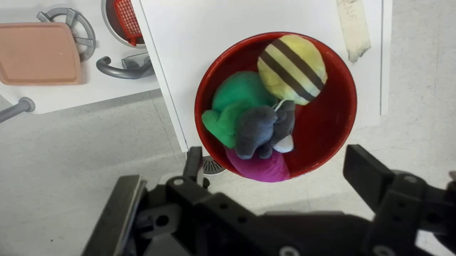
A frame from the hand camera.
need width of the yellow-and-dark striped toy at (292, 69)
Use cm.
5 cm
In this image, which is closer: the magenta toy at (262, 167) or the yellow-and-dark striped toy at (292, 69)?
The yellow-and-dark striped toy
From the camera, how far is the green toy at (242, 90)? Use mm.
247 mm
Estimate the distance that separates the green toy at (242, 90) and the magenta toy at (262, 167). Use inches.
3 in
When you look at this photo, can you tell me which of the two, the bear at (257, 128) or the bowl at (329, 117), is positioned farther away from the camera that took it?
The bowl
